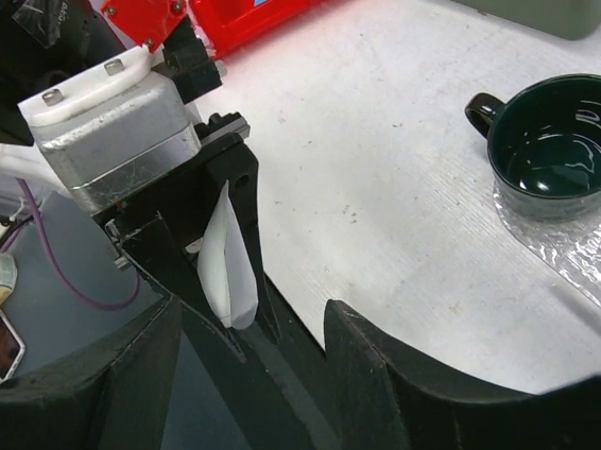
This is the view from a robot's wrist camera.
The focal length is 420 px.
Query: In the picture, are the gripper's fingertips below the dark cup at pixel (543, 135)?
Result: Yep.
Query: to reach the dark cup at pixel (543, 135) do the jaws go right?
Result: Yep.
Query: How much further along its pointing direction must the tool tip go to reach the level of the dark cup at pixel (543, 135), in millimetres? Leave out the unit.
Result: 217
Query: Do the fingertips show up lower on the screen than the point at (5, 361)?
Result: Nope.
